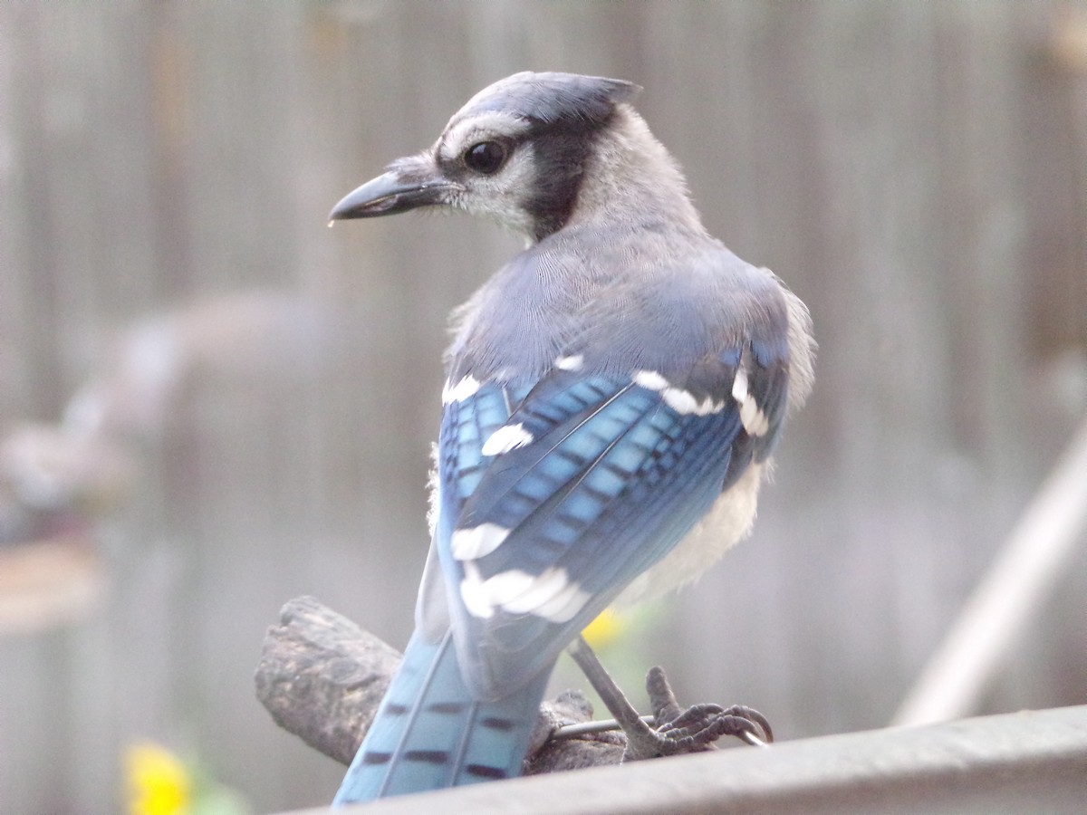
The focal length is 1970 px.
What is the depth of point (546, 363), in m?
0.387
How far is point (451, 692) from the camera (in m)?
0.334
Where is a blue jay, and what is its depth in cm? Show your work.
Pixel: (570, 414)
Edge pixels: (488, 778), (635, 88)
Span in the image = √((635 − 488)² + (778 − 88)²) = 705 px
Actual span ≈ 13.9 cm
Depth = focal length × actual span / span in the image = 1970 × 13.9 / 705 = 38.8 cm
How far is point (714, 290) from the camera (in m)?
0.411
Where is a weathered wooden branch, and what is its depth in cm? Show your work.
Pixel: (357, 678)
Edge pixels: (262, 658), (620, 756)
Span in the image = √((620 − 262)² + (756 − 658)²) = 371 px
Actual span ≈ 7.8 cm
Depth = focal length × actual span / span in the image = 1970 × 7.8 / 371 = 41.4 cm
